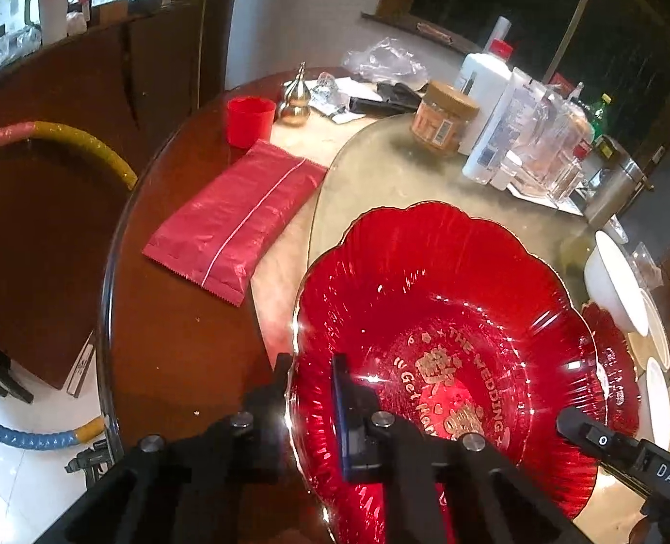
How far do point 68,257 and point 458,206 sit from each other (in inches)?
37.91

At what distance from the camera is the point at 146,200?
21.8 centimetres

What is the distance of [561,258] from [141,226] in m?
0.48

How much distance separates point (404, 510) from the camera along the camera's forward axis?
0.145 feet

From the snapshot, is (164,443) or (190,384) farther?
(190,384)

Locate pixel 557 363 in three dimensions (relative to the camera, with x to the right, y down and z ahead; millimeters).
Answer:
(152, 59, 153)

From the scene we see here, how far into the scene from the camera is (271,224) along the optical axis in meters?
0.22

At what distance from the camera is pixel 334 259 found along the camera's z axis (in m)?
0.13

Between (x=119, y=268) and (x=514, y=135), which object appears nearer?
(x=119, y=268)

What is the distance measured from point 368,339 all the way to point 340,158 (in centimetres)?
23.2

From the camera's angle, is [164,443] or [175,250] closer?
[164,443]

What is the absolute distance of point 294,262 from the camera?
219 millimetres

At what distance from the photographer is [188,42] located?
869mm

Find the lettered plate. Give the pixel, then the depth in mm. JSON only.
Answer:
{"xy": [437, 344], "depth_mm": 162}

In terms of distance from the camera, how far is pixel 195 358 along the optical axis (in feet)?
0.53

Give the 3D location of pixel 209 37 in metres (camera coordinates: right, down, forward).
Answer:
(-0.569, -1.143, 1.006)

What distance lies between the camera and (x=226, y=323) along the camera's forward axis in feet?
0.59

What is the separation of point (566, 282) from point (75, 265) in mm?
1130
